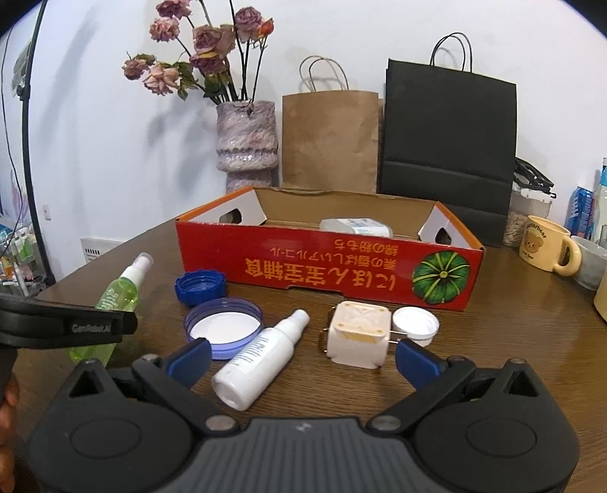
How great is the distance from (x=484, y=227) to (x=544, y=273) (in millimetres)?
146

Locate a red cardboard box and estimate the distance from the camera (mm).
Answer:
(326, 265), 274 mm

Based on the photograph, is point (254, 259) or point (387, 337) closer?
point (387, 337)

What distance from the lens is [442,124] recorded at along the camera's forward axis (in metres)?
0.40

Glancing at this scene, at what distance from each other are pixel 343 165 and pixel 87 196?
3.302 feet

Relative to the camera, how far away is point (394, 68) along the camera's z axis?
38.4 centimetres

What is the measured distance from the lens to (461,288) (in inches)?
9.85

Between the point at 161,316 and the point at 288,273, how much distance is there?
0.449ft

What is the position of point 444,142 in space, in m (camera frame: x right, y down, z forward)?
(0.244, -0.232, 0.413)

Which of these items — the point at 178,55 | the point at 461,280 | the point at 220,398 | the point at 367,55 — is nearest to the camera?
the point at 220,398

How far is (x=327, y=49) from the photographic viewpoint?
47.4cm

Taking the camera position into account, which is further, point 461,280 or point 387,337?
point 461,280

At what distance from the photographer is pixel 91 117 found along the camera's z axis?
69.0 cm

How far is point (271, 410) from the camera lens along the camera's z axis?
0.539 feet

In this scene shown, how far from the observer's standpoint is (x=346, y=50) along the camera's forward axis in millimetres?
464

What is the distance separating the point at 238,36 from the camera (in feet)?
1.17

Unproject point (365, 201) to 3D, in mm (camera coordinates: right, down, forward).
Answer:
(102, -122, 456)

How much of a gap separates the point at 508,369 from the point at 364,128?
0.52 metres
